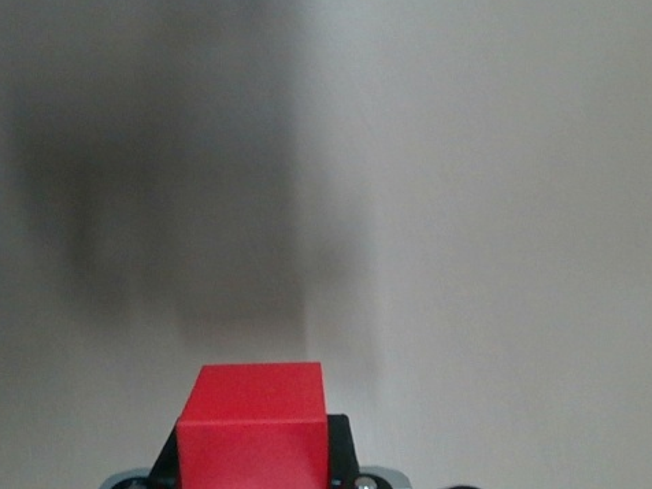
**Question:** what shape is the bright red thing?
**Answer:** it's boxy like a cube, with flat faces and straight edges.

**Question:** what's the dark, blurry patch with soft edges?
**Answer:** it looks like a shadow or dim reflection on the plain grey surface.

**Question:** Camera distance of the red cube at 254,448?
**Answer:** Maybe 0.120 m.

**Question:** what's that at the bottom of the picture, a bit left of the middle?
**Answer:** a red block

